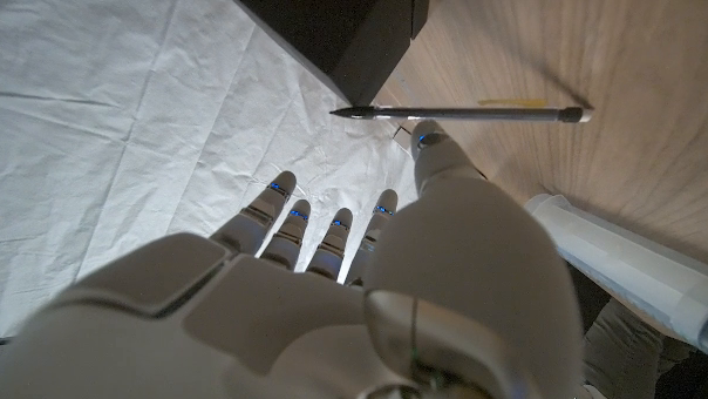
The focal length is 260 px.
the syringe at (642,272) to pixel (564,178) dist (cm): 8.7
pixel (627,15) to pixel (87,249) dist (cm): 76.6
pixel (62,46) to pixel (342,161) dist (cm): 53.7
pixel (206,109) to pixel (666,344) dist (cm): 136.3
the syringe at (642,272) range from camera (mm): 201
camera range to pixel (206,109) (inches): 19.6
